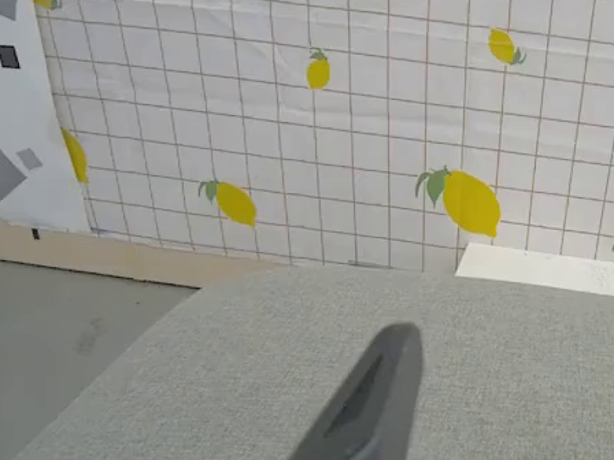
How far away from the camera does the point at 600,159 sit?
837 mm

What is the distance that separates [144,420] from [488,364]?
165 mm

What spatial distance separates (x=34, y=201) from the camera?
47.53 inches

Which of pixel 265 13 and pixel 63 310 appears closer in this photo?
pixel 265 13

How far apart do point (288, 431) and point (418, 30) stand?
66.4 centimetres

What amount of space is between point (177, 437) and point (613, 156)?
0.703m

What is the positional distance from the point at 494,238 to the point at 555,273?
0.112m

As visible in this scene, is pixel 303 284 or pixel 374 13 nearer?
pixel 303 284

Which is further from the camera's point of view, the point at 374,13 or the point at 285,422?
the point at 374,13

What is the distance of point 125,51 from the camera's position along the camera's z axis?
1030 millimetres

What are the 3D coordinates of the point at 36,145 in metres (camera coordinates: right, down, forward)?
(-0.375, -0.118, 1.154)

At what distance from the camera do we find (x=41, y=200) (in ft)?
3.946

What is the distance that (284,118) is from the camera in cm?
98.8

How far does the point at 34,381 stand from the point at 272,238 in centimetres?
36.3

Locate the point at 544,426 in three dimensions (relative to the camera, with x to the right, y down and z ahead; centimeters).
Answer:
(10.6, 9.1, 29.2)

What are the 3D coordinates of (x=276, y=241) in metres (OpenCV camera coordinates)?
(-0.042, 0.017, 1.081)

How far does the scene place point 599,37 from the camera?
78.1 centimetres

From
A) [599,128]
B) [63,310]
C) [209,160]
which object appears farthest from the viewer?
[63,310]

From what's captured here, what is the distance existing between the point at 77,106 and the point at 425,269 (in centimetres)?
53.3

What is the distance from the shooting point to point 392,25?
87.6cm

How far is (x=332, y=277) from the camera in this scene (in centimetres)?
46.6

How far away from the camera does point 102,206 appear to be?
1167 millimetres

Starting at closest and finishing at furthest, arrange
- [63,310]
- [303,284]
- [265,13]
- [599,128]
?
[303,284]
[599,128]
[265,13]
[63,310]
